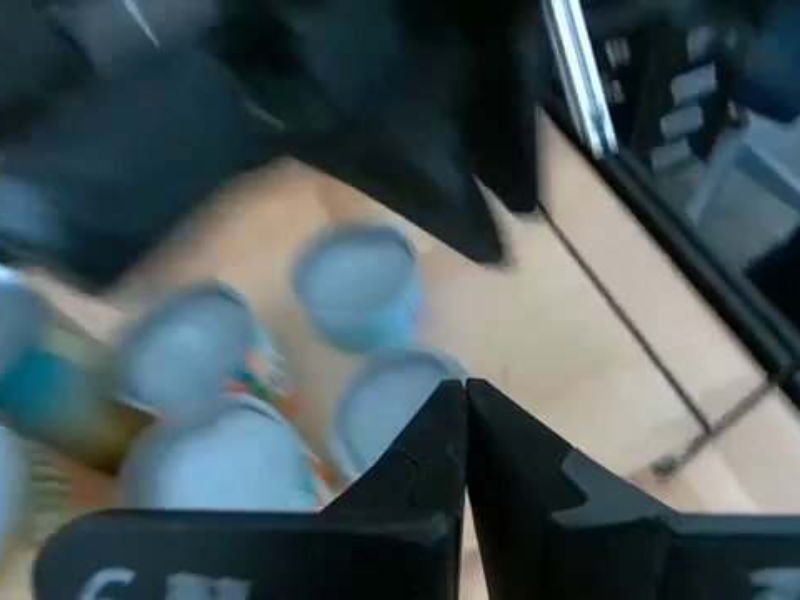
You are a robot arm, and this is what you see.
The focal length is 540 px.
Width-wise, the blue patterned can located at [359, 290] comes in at 60 millimetres.
